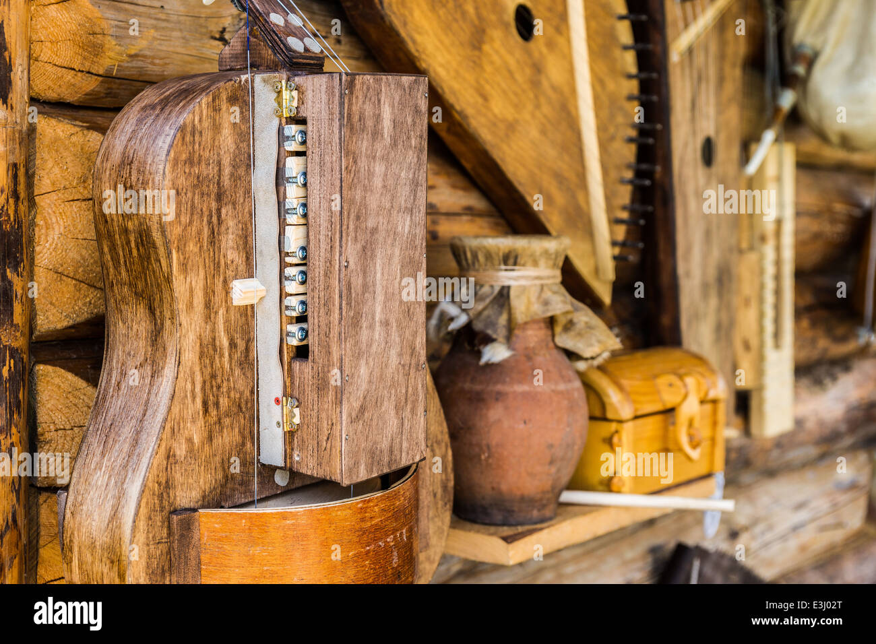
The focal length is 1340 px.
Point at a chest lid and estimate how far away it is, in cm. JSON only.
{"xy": [649, 382], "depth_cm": 130.0}
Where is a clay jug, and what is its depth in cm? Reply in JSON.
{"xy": [513, 426], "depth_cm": 114.6}
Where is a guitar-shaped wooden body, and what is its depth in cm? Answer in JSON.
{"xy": [221, 341], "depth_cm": 93.3}
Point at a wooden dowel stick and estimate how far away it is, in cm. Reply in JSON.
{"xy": [645, 500], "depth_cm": 124.9}
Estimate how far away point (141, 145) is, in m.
0.90
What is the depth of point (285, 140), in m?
0.93
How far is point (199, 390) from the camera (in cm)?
92.3
